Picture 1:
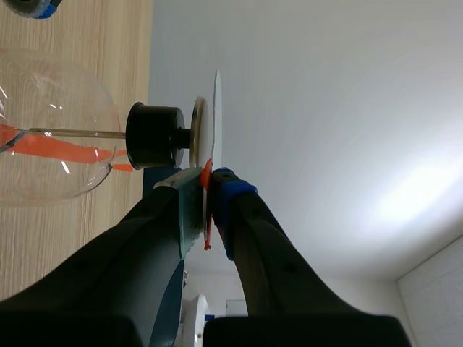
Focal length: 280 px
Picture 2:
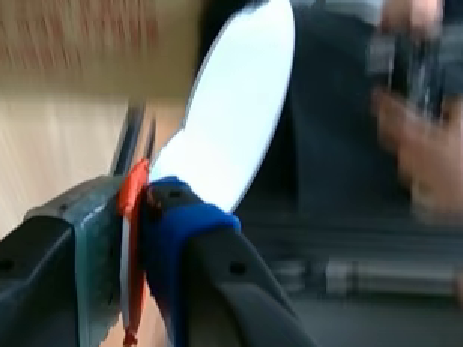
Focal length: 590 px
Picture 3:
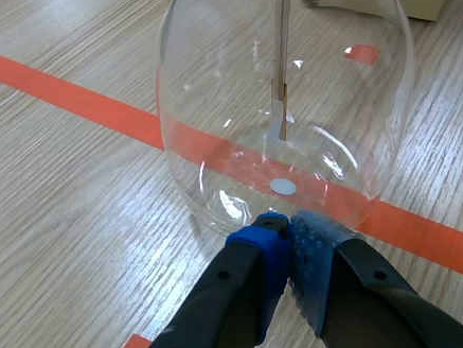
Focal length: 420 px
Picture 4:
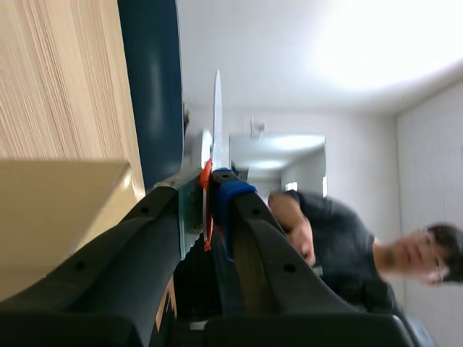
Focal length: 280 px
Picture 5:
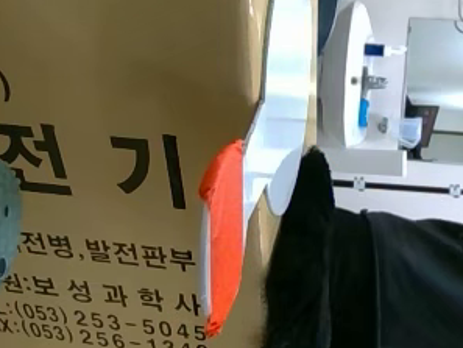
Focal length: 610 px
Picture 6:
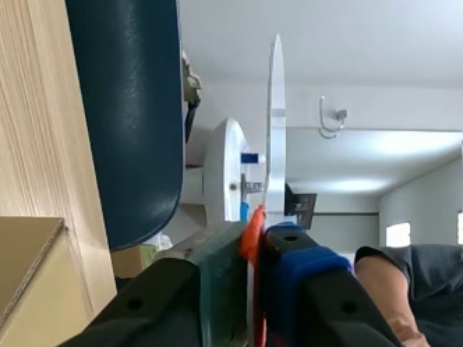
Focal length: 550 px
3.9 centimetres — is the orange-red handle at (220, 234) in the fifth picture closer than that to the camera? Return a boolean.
false
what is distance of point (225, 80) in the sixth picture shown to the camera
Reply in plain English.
Seen from the camera, point (225, 80) in the sixth picture shown lies at a depth of 270 centimetres.
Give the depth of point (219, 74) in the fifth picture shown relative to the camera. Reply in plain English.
Point (219, 74) in the fifth picture shown sits 12 centimetres from the camera.
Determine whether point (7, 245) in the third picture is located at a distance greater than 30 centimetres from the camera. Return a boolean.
false
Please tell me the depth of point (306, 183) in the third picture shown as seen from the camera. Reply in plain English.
Seen from the camera, point (306, 183) in the third picture shown lies at a depth of 19 centimetres.
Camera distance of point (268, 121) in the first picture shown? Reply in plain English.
As far as I can tell, point (268, 121) in the first picture shown is 126 centimetres from the camera.
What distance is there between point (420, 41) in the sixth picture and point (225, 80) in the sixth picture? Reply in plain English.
Taking depth into account, point (420, 41) in the sixth picture and point (225, 80) in the sixth picture are 95 centimetres apart.
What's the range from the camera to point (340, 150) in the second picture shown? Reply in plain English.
From the lens, point (340, 150) in the second picture shown is about 88 centimetres away.
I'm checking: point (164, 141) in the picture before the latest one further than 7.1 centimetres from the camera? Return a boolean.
true
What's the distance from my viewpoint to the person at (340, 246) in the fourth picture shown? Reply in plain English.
The camera is separated from the person at (340, 246) in the fourth picture shown by 98 centimetres.
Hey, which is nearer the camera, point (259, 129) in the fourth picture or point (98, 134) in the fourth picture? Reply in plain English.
Between point (259, 129) in the fourth picture and point (98, 134) in the fourth picture, the one more in the foreground is point (98, 134) in the fourth picture.
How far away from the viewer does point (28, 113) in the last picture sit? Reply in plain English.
The camera sees point (28, 113) in the last picture at a depth of 42 centimetres.
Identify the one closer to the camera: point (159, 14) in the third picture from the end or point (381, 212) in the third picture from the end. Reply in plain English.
Depth-wise, of point (159, 14) in the third picture from the end and point (381, 212) in the third picture from the end, the nearer is point (159, 14) in the third picture from the end.
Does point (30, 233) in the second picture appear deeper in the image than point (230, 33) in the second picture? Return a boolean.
false
